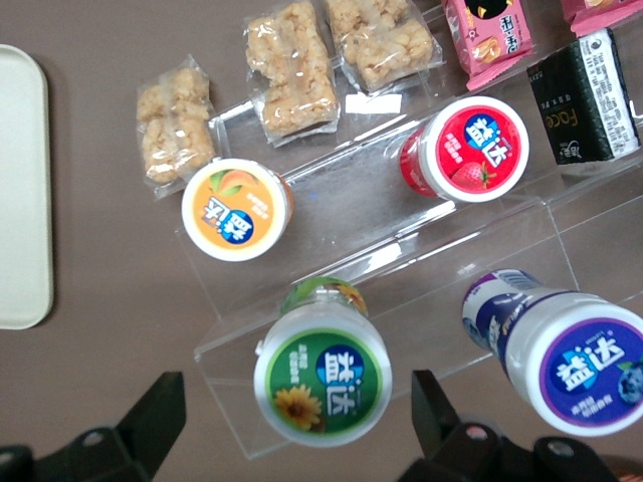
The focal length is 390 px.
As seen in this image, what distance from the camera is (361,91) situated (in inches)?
13.52

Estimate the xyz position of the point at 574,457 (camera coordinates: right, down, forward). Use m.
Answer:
(0.056, 0.049, 0.086)

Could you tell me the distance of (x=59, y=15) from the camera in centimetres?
35.4

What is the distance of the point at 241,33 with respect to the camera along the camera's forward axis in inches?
13.99

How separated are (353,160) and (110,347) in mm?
307

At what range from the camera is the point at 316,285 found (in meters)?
0.21

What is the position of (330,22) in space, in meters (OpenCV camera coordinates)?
(0.004, -0.193, 0.338)

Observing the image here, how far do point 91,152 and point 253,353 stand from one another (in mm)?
271

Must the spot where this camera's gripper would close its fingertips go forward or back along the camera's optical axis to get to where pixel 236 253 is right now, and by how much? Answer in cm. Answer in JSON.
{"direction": "forward", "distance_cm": 5.1}

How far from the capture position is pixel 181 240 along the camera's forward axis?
1.238 ft

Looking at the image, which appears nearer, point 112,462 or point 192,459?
point 112,462

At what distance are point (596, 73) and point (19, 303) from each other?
1.678 feet

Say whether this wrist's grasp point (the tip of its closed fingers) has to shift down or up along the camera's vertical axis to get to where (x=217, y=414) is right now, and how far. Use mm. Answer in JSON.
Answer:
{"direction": "down", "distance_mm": 125}

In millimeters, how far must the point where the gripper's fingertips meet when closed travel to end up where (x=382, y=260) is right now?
107

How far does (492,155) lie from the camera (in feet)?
0.66

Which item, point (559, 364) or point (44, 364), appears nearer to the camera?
point (559, 364)

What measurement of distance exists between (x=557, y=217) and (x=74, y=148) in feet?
1.54

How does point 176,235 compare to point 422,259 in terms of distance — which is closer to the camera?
point 422,259

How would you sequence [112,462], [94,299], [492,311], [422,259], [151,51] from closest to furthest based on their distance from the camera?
[112,462] < [492,311] < [422,259] < [151,51] < [94,299]

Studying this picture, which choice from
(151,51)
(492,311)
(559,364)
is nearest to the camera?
(559,364)

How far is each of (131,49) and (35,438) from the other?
404 mm

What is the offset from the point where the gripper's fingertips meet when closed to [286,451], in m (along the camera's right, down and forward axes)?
(-0.031, 0.166, 0.247)

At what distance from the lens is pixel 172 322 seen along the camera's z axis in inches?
15.20

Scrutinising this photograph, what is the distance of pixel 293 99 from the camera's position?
31.3cm

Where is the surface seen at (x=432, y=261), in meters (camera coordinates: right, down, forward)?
(0.064, 0.012, 0.233)

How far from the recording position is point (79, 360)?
1.279ft

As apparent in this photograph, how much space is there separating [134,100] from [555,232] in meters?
0.37
